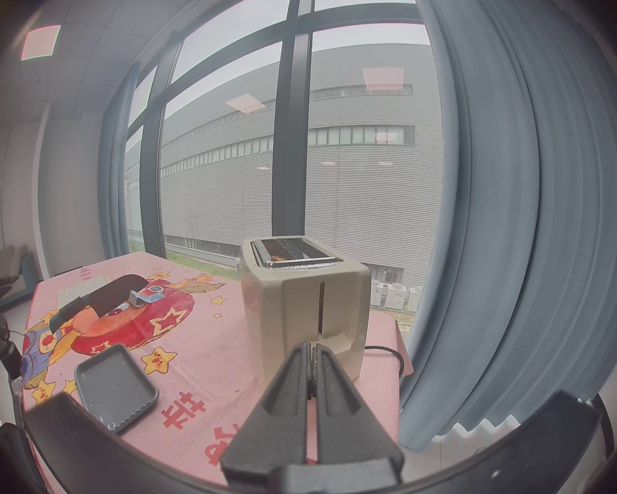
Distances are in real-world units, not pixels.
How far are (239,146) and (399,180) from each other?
804 millimetres

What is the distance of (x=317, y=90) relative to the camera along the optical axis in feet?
2.118

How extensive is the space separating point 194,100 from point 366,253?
5.014 feet

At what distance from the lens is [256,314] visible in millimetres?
150

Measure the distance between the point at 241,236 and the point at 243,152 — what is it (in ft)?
1.485

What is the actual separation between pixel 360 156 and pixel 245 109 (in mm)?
699

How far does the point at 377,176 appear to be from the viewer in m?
0.613

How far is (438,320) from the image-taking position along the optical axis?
0.435m

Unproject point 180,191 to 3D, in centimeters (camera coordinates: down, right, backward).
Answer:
(-41.5, -94.8, -115.3)

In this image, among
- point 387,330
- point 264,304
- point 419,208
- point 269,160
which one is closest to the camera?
point 264,304

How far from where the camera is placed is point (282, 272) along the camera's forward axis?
0.162m

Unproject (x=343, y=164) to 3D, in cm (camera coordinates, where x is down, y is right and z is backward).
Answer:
(-31.5, 13.1, -65.2)

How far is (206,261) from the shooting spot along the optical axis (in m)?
1.157

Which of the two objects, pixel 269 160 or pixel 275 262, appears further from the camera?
pixel 269 160

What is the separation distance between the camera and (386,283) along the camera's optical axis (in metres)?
0.700

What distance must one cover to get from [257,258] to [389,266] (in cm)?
60.1

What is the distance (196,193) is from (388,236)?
117.8 cm

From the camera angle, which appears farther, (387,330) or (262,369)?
(387,330)

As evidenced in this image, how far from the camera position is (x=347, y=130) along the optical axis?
24.33 inches

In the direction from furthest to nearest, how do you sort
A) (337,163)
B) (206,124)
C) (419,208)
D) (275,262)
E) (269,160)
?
(206,124) > (269,160) > (337,163) > (419,208) > (275,262)

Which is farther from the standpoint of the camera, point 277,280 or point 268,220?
point 268,220

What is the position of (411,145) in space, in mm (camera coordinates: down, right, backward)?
(-363, 362, -536)

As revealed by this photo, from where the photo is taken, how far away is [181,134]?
41.70 inches
